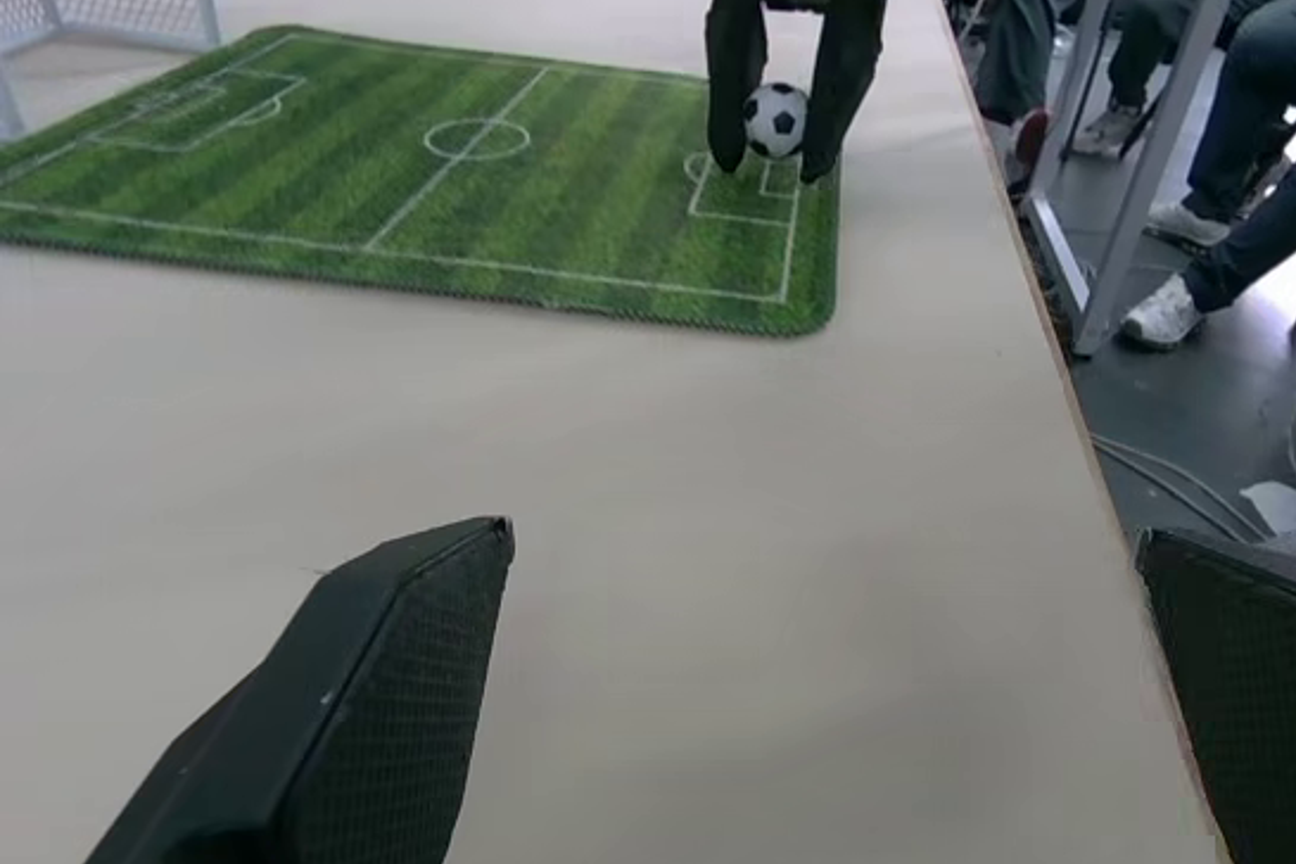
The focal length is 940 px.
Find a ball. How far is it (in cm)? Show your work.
Position in the image: (777, 108)
Edges: (774, 84), (774, 157)
Size in pixels = 157 - 84 = 73 px
Physical size ≈ 2.1 cm
Depth = focal length * physical size / size in pixels = 940 * 2.1 / 73 = 27.0 cm
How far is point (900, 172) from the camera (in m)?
0.310
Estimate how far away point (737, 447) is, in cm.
18.6
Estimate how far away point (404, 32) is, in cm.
39.0
